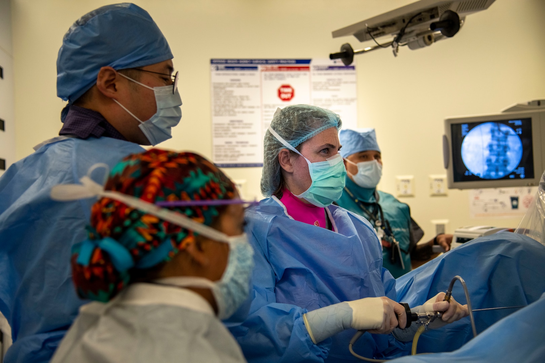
Q: Depth check: which is nearer the camera, the light blue face mask seen at [219, 289] or the surgical glove seen at [354, 317]?
A: light blue face mask
Q: Please estimate how far the light blue face mask seen at [219, 289] lies from the blue surgical cap seen at [107, 46]. In m, please. Number only.
A: 0.61
